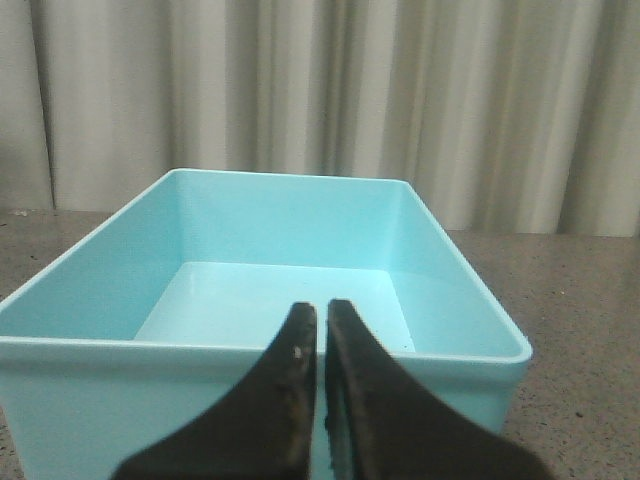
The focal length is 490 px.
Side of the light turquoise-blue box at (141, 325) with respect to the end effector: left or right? left
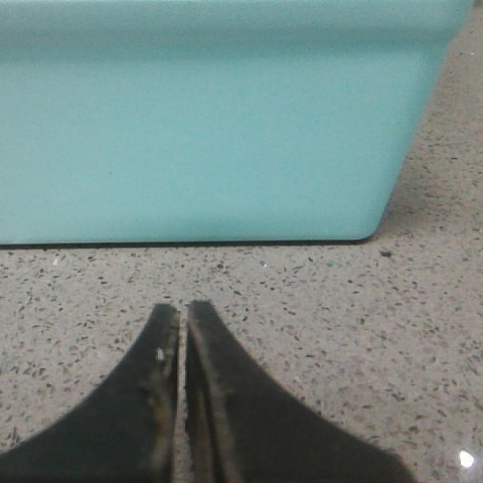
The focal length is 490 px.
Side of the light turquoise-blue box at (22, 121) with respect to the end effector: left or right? left
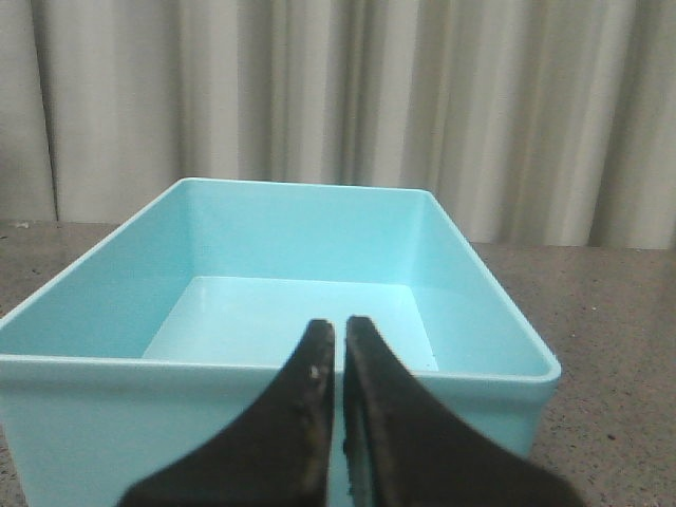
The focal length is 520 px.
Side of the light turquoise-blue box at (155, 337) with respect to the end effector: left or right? left
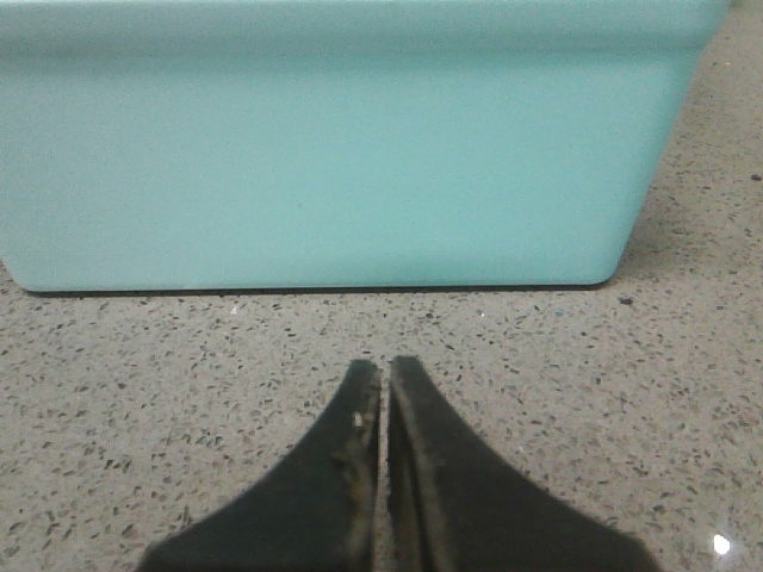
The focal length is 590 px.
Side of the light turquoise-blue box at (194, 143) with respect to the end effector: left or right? left
